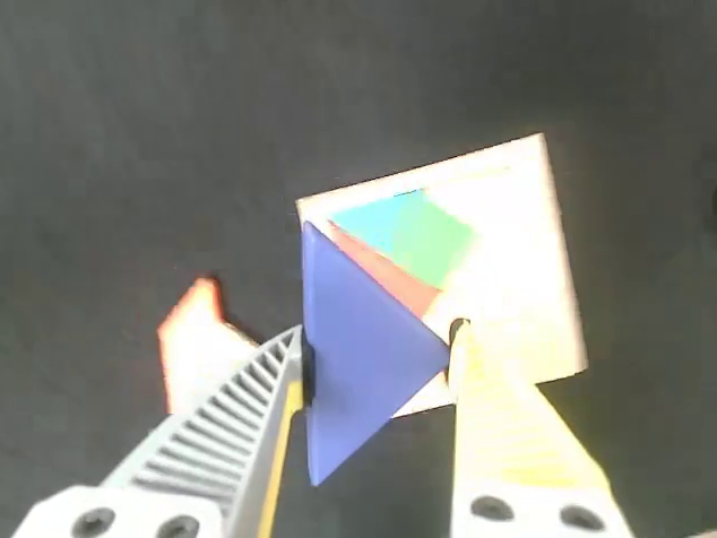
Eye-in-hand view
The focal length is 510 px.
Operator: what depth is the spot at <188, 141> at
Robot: That's 24.9 cm.
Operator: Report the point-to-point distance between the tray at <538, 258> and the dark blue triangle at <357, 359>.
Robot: approx 15.6 cm
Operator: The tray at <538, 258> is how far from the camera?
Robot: Looks like 25.6 cm.
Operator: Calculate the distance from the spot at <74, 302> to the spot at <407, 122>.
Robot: The distance is about 19.0 cm.
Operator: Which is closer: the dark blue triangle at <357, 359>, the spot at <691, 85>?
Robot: It's the dark blue triangle at <357, 359>.
